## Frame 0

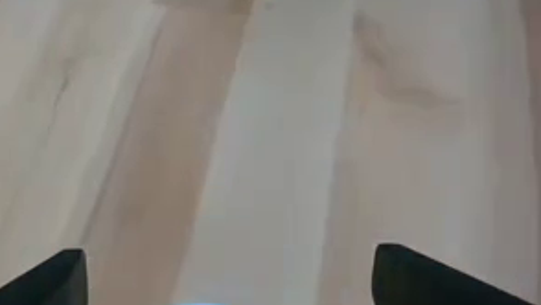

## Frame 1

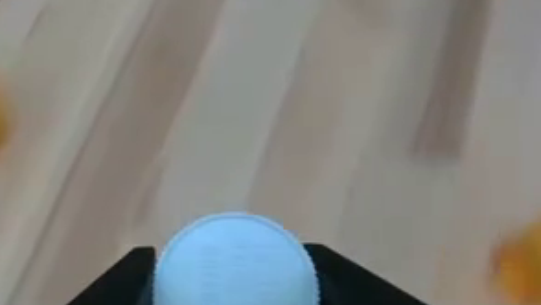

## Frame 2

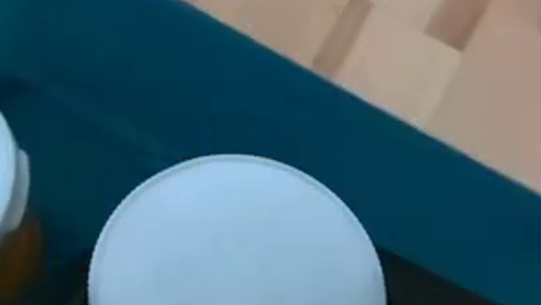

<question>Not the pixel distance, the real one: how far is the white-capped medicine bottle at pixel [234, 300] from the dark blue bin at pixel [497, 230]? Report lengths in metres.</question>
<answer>0.087 m</answer>
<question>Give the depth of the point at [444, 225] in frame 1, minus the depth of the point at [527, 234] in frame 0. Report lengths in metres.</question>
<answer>0.075 m</answer>
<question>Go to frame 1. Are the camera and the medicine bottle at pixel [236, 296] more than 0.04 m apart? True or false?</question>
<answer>True</answer>
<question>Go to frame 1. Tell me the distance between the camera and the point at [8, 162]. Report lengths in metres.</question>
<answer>0.262 m</answer>
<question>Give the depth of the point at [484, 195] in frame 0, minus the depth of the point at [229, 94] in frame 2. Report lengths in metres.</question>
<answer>0.065 m</answer>
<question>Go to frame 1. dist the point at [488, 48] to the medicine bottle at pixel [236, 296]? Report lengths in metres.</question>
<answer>0.274 m</answer>
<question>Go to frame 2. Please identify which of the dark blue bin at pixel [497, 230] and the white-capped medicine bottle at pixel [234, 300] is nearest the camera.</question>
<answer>The white-capped medicine bottle</answer>
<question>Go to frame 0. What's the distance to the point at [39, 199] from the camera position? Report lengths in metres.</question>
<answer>0.206 m</answer>
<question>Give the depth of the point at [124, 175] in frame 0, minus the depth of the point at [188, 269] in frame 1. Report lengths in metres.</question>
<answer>0.121 m</answer>
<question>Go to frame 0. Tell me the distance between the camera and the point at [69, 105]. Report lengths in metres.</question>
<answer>0.231 m</answer>
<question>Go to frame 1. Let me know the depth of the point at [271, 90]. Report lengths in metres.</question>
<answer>0.299 m</answer>
